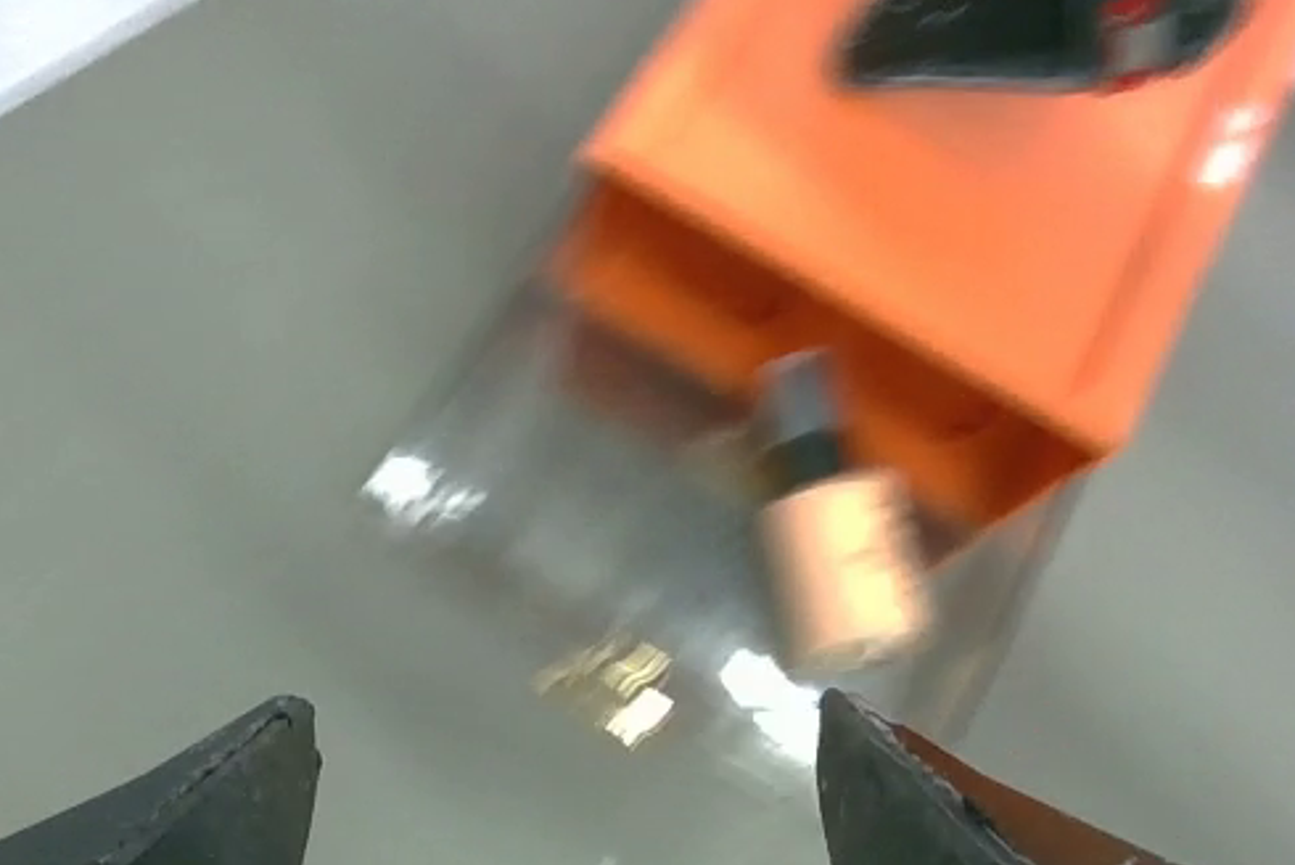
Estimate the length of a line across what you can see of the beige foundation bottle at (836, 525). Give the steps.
Real size ≈ 9.7 cm
Endpoints: (801, 352), (864, 663)
Apparent size = √((864 − 801)² + (663 − 352)²) = 317 px
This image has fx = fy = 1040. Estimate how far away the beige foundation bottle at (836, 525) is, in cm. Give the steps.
Distance = focal length × real size ÷ apparent size = 1040 × 9.7 ÷ 317 = 31.8 cm
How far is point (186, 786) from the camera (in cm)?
10.7
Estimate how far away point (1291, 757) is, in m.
0.409
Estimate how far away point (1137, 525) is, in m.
0.430
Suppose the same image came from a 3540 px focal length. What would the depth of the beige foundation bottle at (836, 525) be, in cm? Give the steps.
Distance = focal length × real size ÷ apparent size = 3540 × 9.7 ÷ 317 = 108.3 cm
